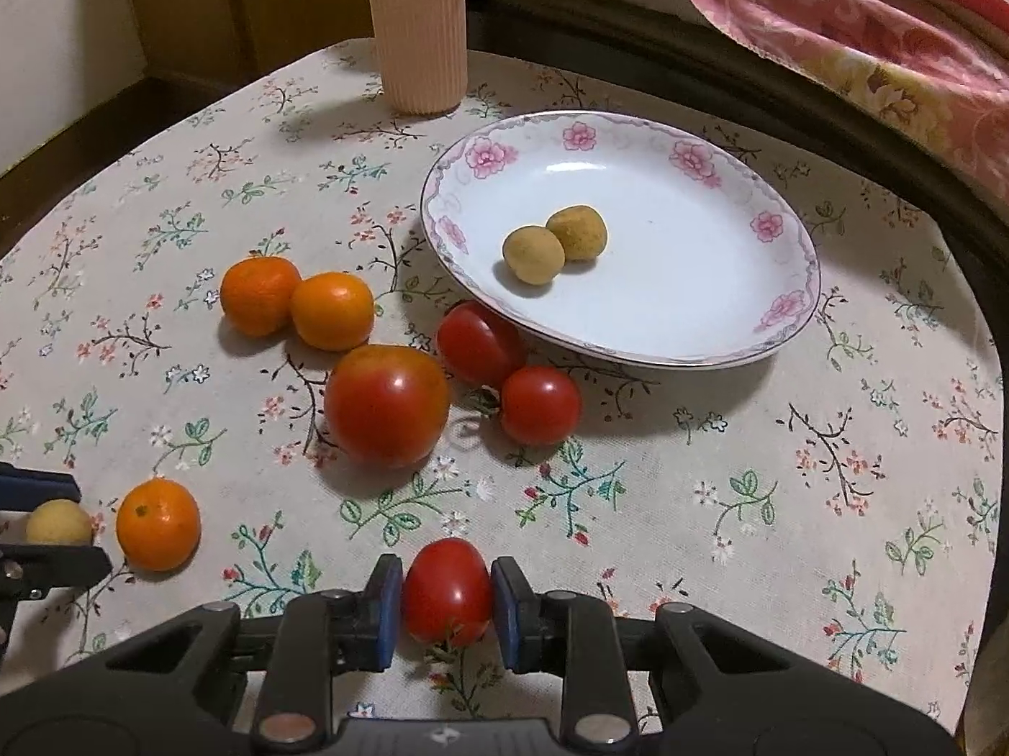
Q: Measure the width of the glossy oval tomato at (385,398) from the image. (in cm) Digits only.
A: 4.2
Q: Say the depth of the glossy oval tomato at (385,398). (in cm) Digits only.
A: 16.5
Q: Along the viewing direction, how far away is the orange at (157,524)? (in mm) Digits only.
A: 161
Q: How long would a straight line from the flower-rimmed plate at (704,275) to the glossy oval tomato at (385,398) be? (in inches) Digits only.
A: 6.4
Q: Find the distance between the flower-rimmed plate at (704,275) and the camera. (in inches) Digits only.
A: 8.7
